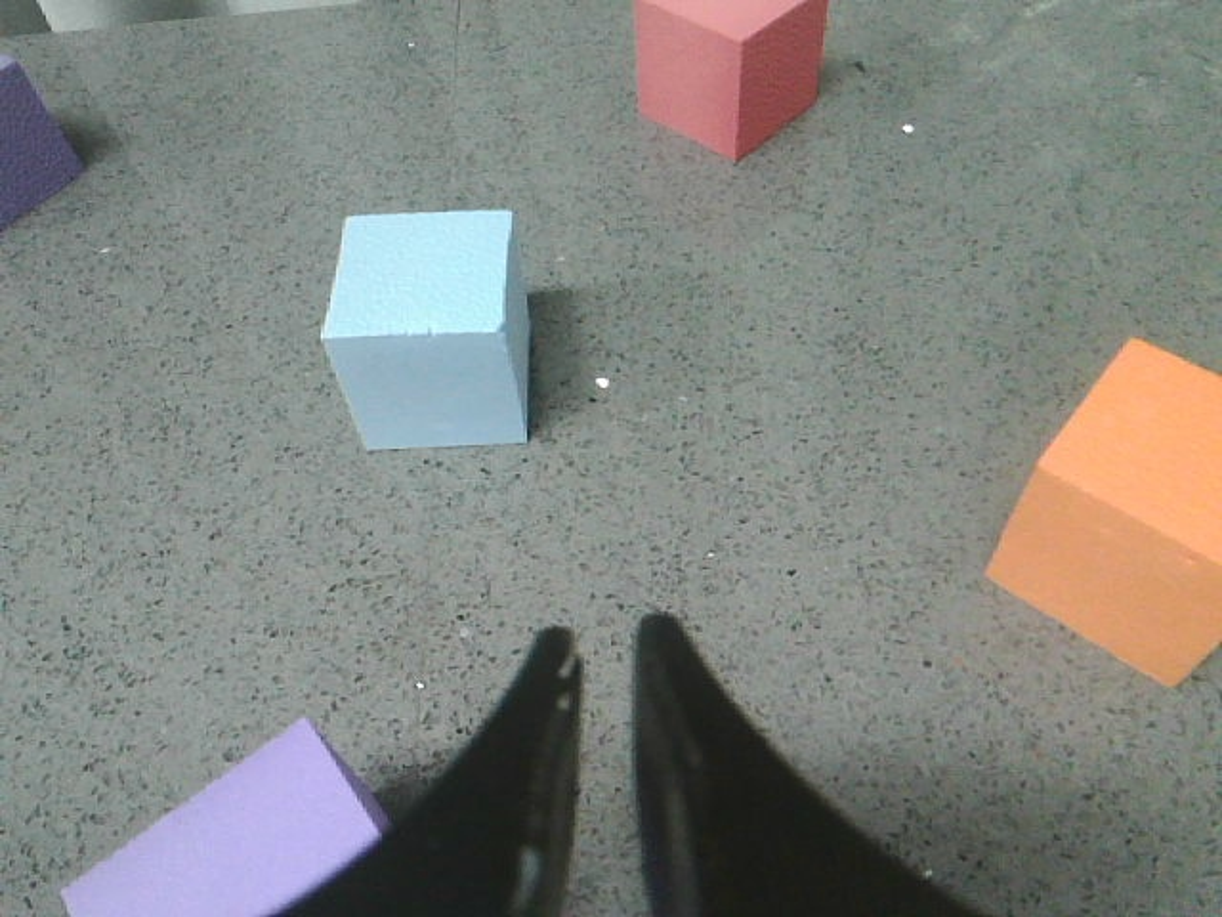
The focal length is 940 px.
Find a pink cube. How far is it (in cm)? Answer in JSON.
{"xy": [728, 71], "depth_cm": 40.1}
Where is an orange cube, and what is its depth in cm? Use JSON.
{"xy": [1110, 545], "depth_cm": 25.3}
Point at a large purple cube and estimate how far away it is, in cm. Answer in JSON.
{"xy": [41, 163], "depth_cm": 44.0}
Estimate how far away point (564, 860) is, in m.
0.106
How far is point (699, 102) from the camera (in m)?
0.425
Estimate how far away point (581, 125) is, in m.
0.459
